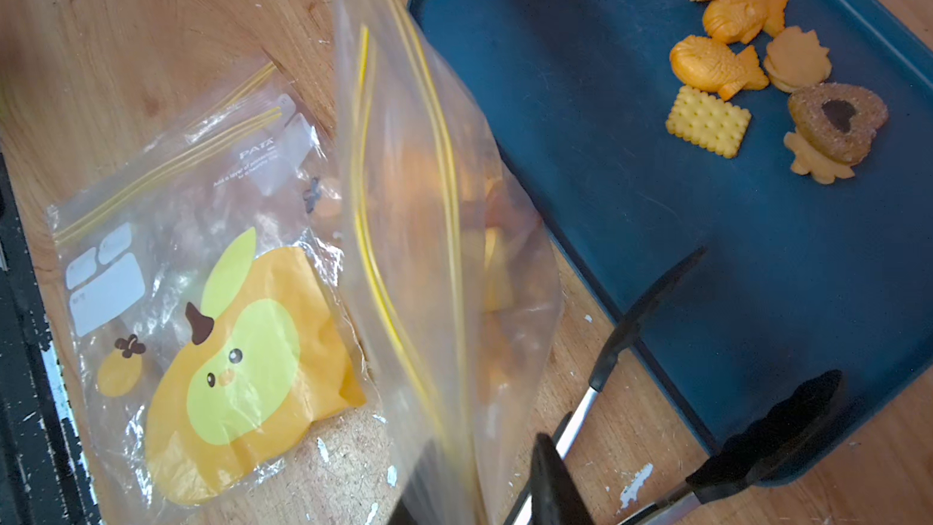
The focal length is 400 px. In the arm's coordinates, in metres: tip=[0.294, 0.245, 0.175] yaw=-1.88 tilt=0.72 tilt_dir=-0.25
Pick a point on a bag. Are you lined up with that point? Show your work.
Bag: at (212, 336)
Going straight down, the gripper lands at: (492, 458)
Error right in the picture ~ -0.165 m
Error up in the picture ~ 0.026 m
Picture right, in the arm's axes = (cos(yaw), sin(yaw)) = (cos(-1.88), sin(-1.88)) = (-0.304, -0.953)
Picture up, in the arm's axes = (-sin(yaw), cos(yaw)) = (0.953, -0.304)
Move = error right * picture right + error up * picture up = -0.165 * (-0.304, -0.953) + 0.026 * (0.953, -0.304) = (0.075, 0.149) m
Target = tip + move = (0.294, 0.245) + (0.075, 0.149) = (0.369, 0.394) m
Length of the move = sqrt(0.075**2 + 0.149**2) = 0.167 m
Lined up (within 0.02 m)? 0.167 >= 0.02, so no
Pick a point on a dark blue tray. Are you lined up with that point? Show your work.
Dark blue tray: at (850, 276)
Going straight down, the gripper lands at: (492, 458)
Error right in the picture ~ 0.214 m
Error up in the picture ~ 0.064 m
Picture right, in the arm's axes = (cos(yaw), sin(yaw)) = (cos(-1.88), sin(-1.88)) = (-0.304, -0.953)
Picture up, in the arm's axes = (-sin(yaw), cos(yaw)) = (0.953, -0.304)
Move = error right * picture right + error up * picture up = 0.214 * (-0.304, -0.953) + 0.064 * (0.953, -0.304) = (-0.004, -0.223) m
Target = tip + move = (0.294, 0.245) + (-0.004, -0.223) = (0.290, 0.022) m
Length of the move = sqrt((-0.004)**2 + (-0.223)**2) = 0.223 m
Lined up (within 0.02 m)? 0.223 >= 0.02, so no
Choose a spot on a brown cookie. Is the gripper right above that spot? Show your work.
Brown cookie: at (838, 112)
Going straight down, the gripper lands at: (492, 458)
Error right in the picture ~ 0.204 m
Error up in the picture ~ 0.153 m
Picture right, in the arm's axes = (cos(yaw), sin(yaw)) = (cos(-1.88), sin(-1.88)) = (-0.304, -0.953)
Picture up, in the arm's axes = (-sin(yaw), cos(yaw)) = (0.953, -0.304)
Move = error right * picture right + error up * picture up = 0.204 * (-0.304, -0.953) + 0.153 * (0.953, -0.304) = (0.084, -0.241) m
Target = tip + move = (0.294, 0.245) + (0.084, -0.241) = (0.378, 0.004) m
Length of the move = sqrt(0.084**2 + (-0.241)**2) = 0.255 m
Lined up (within 0.02 m)? 0.255 >= 0.02, so no
